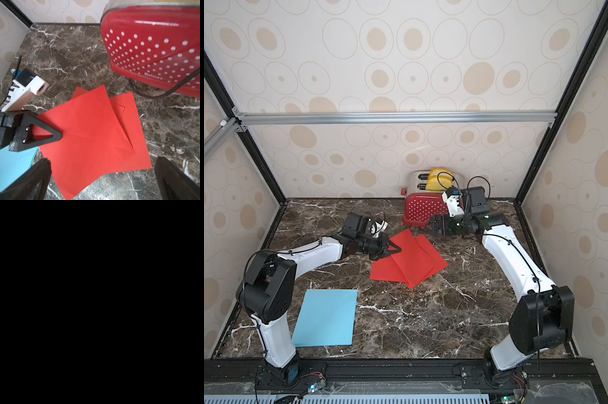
forward distance from the gripper tips along the gripper's axis to the top red sheet at pixel (87, 124) ... 132 mm
hand lateral shift for the top red sheet at pixel (87, 124) ... left by 35 mm
